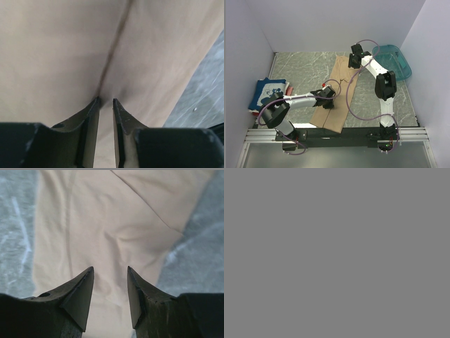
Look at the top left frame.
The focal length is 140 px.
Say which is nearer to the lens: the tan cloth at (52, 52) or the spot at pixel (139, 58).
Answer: The tan cloth at (52, 52)
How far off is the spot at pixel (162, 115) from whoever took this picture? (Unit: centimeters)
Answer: About 21.4 centimeters
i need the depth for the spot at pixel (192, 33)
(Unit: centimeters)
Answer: About 15.5 centimeters
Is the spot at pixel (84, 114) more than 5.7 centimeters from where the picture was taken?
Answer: Yes
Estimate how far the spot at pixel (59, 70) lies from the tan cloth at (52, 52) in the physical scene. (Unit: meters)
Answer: About 0.018 meters
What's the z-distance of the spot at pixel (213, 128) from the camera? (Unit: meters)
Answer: About 0.308 meters
